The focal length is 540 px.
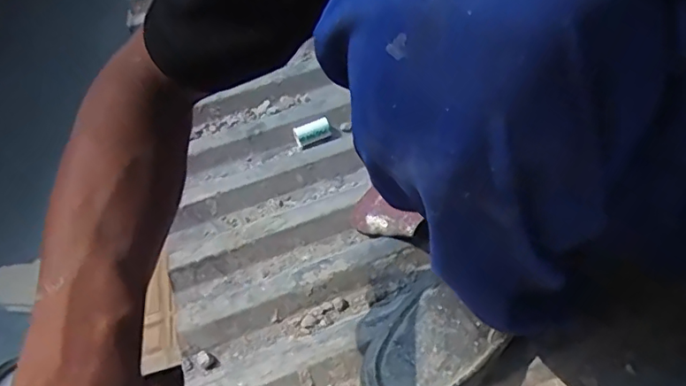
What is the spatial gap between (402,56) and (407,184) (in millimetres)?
56

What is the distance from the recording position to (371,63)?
0.192 m

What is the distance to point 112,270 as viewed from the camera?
0.271 metres

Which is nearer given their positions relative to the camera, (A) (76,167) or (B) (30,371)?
(B) (30,371)

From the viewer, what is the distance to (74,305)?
0.828ft

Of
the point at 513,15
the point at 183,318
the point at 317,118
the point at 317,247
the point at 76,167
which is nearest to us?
the point at 513,15

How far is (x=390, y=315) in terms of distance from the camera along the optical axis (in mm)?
540

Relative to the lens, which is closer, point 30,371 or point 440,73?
point 440,73

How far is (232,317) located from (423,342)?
0.206 metres

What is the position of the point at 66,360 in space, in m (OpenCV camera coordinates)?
(-0.122, 0.074, 0.237)

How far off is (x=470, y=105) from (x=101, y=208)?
0.677 feet

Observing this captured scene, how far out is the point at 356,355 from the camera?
0.530 m

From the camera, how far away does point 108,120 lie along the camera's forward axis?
12.41 inches

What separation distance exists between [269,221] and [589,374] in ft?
1.218

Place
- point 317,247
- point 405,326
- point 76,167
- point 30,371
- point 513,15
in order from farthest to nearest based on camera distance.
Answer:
point 317,247, point 405,326, point 76,167, point 30,371, point 513,15

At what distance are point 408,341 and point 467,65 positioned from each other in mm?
355

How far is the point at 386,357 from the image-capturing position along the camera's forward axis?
0.475 meters

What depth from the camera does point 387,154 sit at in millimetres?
209

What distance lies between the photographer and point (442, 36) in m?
0.173

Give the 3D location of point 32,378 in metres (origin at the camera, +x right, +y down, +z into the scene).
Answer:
(-0.133, 0.079, 0.231)

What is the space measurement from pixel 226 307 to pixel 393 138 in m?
0.416

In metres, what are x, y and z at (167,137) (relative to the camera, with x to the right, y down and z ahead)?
(-0.106, -0.033, 0.326)

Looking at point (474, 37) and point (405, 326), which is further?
point (405, 326)
